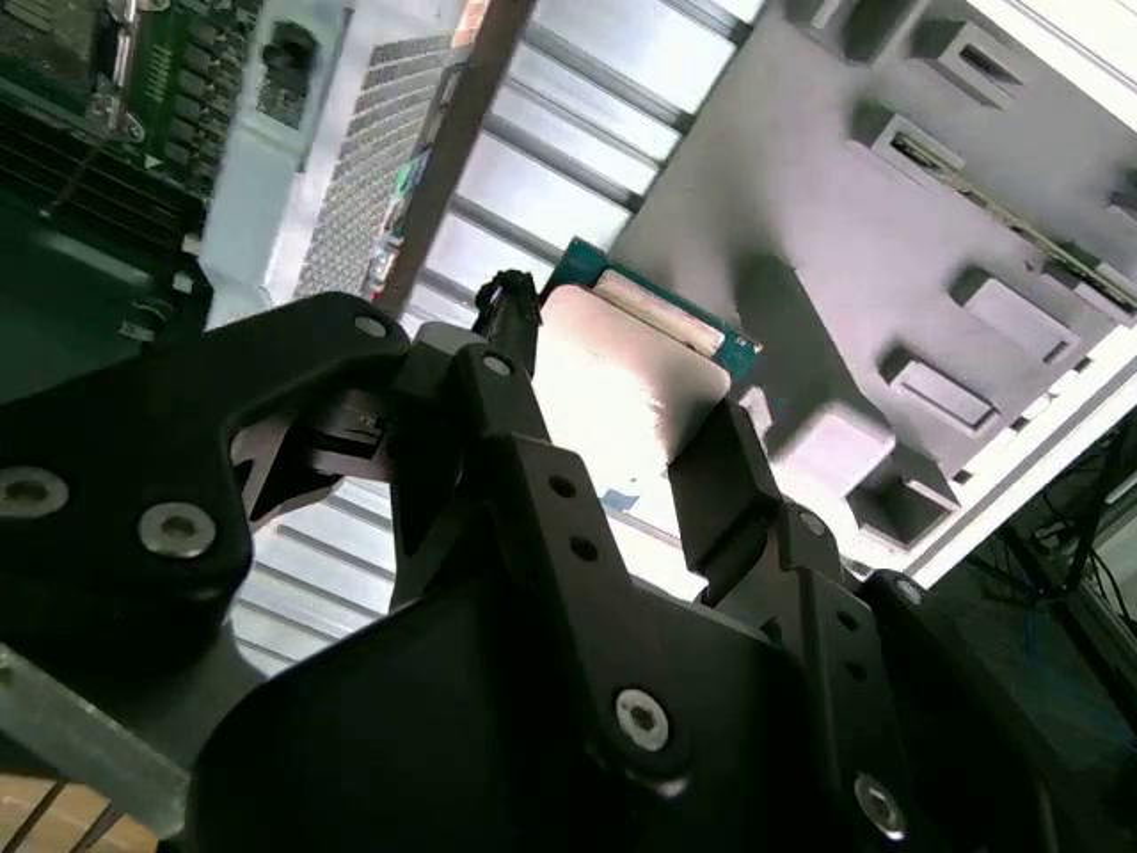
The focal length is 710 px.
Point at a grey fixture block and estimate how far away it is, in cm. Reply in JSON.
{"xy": [1013, 315], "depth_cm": 31.1}
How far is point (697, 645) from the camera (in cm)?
8.5
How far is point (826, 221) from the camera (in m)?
0.309
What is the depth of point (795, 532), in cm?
11.7
